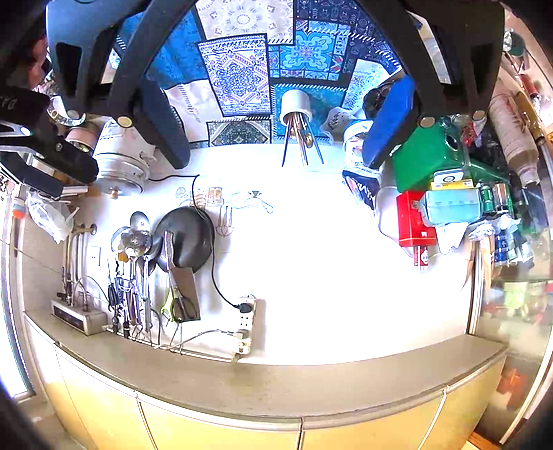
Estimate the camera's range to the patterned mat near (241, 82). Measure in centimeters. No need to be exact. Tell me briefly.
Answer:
Somewhere near 51 centimeters.
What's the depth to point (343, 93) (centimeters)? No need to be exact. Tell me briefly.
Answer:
Maybe 54 centimeters.
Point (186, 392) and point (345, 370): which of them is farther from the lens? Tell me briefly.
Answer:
Point (345, 370) sits farther back.
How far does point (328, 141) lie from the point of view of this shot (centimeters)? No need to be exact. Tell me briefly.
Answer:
I'd estimate 74 centimeters.
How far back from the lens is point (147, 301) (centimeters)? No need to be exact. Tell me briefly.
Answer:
About 59 centimeters from the camera.
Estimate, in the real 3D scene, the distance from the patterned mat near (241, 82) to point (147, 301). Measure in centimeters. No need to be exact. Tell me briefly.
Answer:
I get 75 centimeters.
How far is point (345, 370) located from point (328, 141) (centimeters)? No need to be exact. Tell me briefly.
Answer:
That's roughly 82 centimeters.
